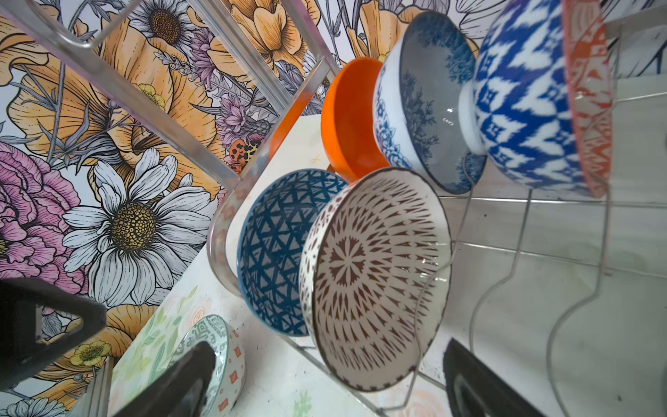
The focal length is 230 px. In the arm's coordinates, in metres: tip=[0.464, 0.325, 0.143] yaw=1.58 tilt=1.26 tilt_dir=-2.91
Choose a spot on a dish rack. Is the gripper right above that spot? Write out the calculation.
Dish rack: pixel (75, 52)
Going straight down, the gripper lands at: (381, 377)
Offset right in the image ≈ -0.072 m
Offset up in the image ≈ 0.123 m
Image right, in the arm's axes = (cos(yaw), sin(yaw)) = (cos(1.58), sin(1.58)) = (-0.009, 1.000)
Image up, in the arm's axes = (-sin(yaw), cos(yaw)) = (-1.000, -0.009)
Move = offset right × image right + offset up × image up = -0.072 × (-0.009, 1.000) + 0.123 × (-1.000, -0.009) = (-0.122, -0.073) m
Target = tip + move = (0.464, 0.325) + (-0.122, -0.073) = (0.342, 0.252) m
Length of the move = √((-0.122)² + (-0.073)²) = 0.142 m
Lined up (within 0.02 m)? 0.142 ≥ 0.02, so no
